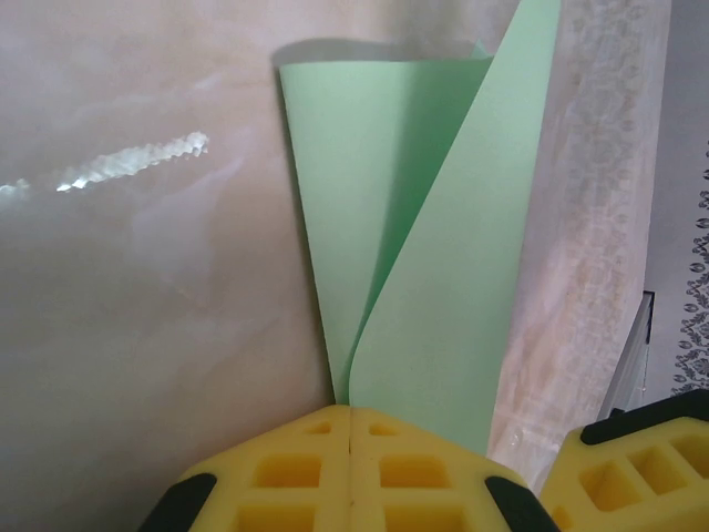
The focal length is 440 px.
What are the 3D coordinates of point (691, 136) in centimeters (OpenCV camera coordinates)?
(38.2, -14.7, 47.8)

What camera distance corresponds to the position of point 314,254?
3.32 inches

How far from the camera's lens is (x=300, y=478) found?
0.072m

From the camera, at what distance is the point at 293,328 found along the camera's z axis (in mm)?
85

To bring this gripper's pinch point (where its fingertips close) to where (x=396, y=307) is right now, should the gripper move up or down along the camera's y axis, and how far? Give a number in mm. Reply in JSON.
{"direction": "up", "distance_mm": 26}

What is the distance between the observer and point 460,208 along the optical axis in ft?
0.312

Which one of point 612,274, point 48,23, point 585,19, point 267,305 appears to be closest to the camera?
point 48,23

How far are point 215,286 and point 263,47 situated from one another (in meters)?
0.040

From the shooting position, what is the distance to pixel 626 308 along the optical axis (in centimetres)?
42.2

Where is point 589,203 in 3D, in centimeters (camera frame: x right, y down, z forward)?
(14.2, -3.9, 25.3)

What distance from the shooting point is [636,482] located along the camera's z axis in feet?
0.276

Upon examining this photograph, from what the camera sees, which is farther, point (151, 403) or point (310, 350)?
point (310, 350)

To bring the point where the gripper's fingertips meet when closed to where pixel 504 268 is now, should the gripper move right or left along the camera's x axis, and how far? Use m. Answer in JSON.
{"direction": "right", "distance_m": 0.037}

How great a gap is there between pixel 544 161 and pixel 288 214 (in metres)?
0.142

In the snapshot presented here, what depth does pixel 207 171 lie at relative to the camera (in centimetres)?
6.7

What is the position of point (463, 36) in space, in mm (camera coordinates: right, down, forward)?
(32, -64, 119)

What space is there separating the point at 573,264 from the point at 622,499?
0.180 meters

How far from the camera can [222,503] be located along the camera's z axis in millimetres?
56

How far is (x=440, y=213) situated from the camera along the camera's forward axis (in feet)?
0.307

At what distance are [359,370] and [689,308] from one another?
0.656 m

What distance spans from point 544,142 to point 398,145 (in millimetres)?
115

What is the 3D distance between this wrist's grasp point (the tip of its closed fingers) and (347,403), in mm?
5

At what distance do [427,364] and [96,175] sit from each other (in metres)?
0.076

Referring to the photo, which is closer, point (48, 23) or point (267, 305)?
point (48, 23)

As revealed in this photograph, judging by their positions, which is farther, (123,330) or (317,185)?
(317,185)

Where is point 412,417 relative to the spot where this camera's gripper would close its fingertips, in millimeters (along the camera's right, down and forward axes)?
(15, 1, 9)

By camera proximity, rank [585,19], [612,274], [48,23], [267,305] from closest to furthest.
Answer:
[48,23], [267,305], [585,19], [612,274]
